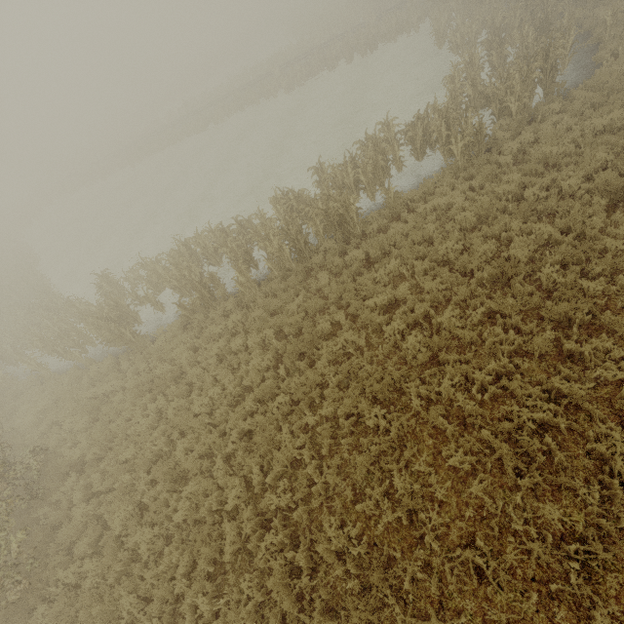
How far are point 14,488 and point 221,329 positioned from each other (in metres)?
7.83

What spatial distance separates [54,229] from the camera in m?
34.4

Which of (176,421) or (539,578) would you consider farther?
(176,421)

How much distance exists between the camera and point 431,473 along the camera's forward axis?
6250mm

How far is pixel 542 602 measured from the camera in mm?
4680

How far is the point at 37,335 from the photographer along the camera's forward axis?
14312mm

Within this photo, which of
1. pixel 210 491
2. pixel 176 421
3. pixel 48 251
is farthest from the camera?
pixel 48 251

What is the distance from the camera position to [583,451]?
18.1 feet

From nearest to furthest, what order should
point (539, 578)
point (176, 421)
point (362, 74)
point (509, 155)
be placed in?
point (539, 578), point (176, 421), point (509, 155), point (362, 74)

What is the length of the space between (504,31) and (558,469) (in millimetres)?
20481

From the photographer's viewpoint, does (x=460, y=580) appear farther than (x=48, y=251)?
No

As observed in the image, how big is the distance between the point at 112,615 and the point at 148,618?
105 cm

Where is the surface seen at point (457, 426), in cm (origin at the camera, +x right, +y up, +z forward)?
(306, -241, 655)

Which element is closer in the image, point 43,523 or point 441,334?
point 441,334

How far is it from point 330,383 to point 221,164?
23.2 meters

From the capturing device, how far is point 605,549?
475 cm

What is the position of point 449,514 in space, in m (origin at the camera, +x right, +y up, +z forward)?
(2.54, -3.73, 5.75)

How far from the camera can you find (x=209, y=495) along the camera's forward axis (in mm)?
7875

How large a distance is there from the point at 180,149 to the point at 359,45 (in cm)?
2033

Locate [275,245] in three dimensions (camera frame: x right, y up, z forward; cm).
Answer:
(-133, 243, 1134)
